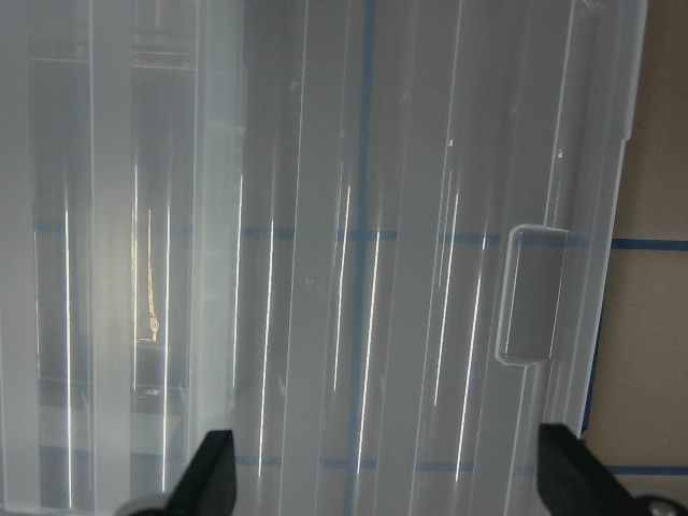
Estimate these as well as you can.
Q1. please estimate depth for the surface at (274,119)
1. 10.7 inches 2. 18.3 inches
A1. 2

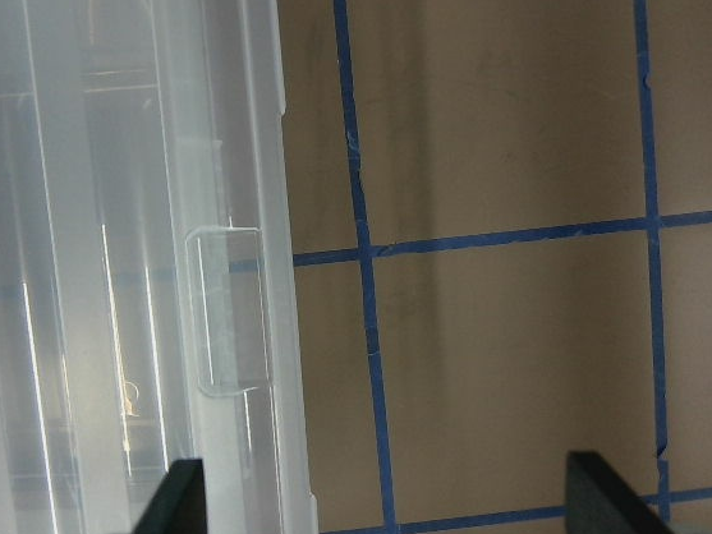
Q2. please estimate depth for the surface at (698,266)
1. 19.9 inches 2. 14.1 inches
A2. 1

